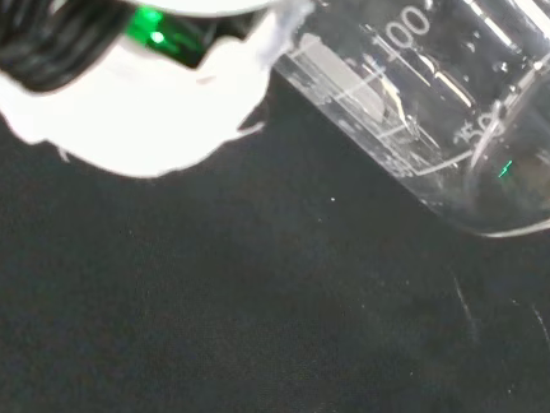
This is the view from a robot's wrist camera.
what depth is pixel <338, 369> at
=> 27.4 centimetres
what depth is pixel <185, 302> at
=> 25.7 centimetres
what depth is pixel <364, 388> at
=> 27.7 centimetres
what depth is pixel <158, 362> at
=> 25.3 centimetres
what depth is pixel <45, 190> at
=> 24.5 centimetres
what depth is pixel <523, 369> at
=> 29.9 centimetres
